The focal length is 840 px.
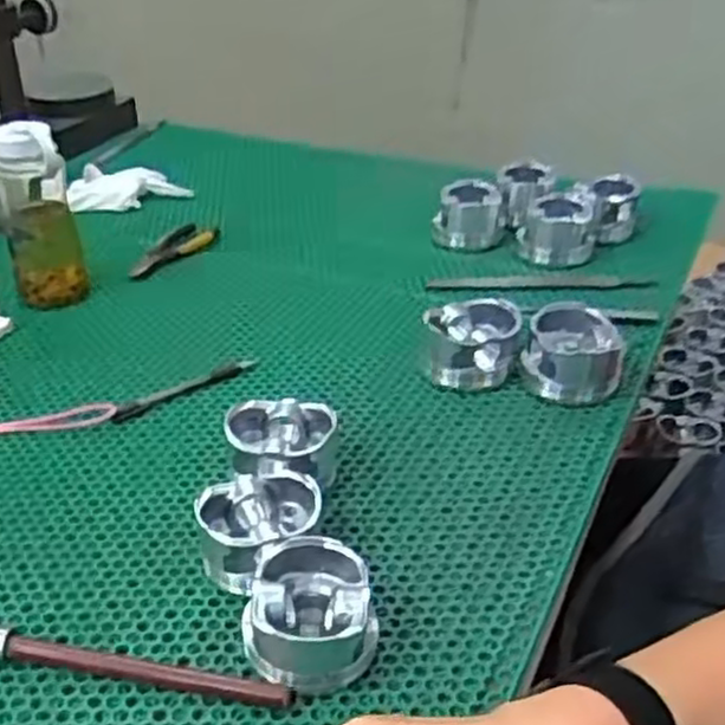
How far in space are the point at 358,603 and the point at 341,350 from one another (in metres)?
0.386

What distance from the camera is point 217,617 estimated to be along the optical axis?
53.5cm

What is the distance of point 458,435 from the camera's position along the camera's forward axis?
0.724 metres

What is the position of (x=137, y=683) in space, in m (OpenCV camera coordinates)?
(-0.139, 0.199, 0.483)

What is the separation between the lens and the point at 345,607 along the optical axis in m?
0.490

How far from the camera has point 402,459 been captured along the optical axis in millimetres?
695

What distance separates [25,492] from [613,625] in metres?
0.560

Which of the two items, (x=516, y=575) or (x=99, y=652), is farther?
(x=516, y=575)

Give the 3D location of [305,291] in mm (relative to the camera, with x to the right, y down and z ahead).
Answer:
(-67, -70, 959)

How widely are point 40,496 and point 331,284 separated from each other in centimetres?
44.6

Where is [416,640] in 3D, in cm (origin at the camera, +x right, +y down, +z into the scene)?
(3.5, 18.2, 52.9)

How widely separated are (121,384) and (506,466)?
35.8cm

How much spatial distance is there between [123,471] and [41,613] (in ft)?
0.527

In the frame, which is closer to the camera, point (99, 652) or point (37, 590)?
point (99, 652)

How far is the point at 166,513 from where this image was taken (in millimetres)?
625

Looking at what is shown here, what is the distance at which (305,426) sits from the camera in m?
0.669

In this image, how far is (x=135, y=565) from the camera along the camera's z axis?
1.888 feet

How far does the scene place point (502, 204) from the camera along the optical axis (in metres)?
1.068

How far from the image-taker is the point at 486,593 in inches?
22.38

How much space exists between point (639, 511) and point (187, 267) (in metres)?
0.571
